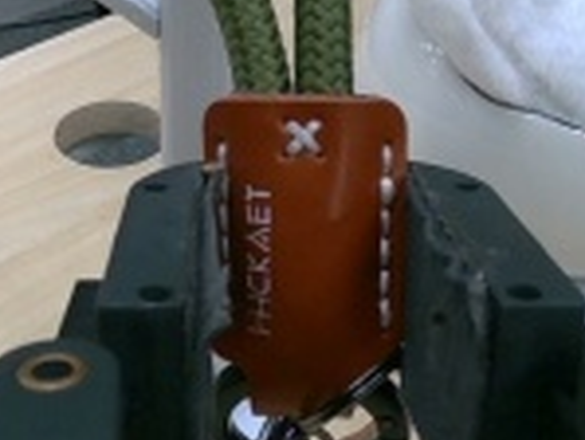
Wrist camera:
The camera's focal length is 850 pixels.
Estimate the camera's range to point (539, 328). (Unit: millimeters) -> Approximately 76mm.
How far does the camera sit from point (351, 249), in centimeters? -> The depth is 9.8cm.
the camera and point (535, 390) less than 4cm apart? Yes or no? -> No.
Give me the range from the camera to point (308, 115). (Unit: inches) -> About 3.8in.
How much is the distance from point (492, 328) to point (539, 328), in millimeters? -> About 4mm.
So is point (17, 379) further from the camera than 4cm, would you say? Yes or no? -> Yes.
